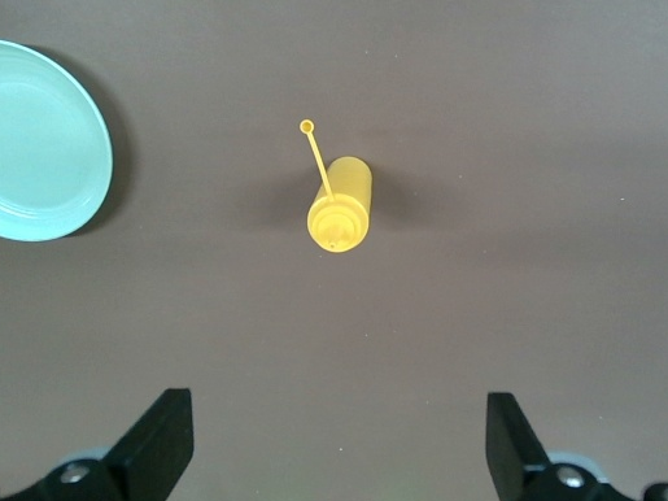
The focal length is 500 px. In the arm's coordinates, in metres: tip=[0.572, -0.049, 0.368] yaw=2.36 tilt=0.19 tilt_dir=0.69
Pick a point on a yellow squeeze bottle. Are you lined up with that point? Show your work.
Yellow squeeze bottle: at (340, 210)
Where the gripper would land: (364, 205)
Offset right in the image ≈ -0.018 m
Offset up in the image ≈ 0.002 m
Image right, in the arm's axes = (cos(yaw), sin(yaw)) = (cos(2.36), sin(2.36)) = (-0.710, 0.704)
Image up, in the arm's axes = (-sin(yaw), cos(yaw)) = (-0.704, -0.710)
Move = offset right * image right + offset up * image up = -0.018 * (-0.710, 0.704) + 0.002 * (-0.704, -0.710) = (0.011, -0.014) m
Goal = tip + move = (0.572, -0.049) + (0.011, -0.014) = (0.583, -0.063) m
Distance to move = sqrt(0.011^2 + (-0.014)^2) = 0.018 m
Lined up (within 0.02 m)? 0.018 < 0.02, so yes
